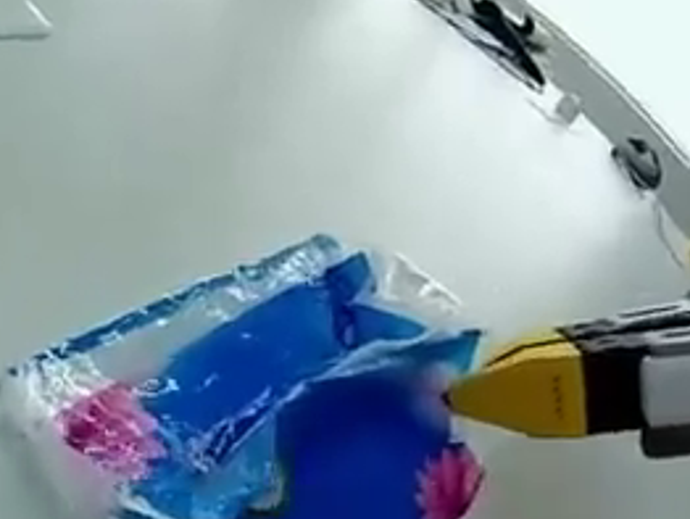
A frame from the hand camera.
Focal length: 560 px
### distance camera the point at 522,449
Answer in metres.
0.241

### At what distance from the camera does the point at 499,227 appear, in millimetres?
400

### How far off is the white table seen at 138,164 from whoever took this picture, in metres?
0.222

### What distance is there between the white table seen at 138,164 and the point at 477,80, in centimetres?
67.2

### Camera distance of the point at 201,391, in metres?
0.146

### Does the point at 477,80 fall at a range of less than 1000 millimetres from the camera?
yes

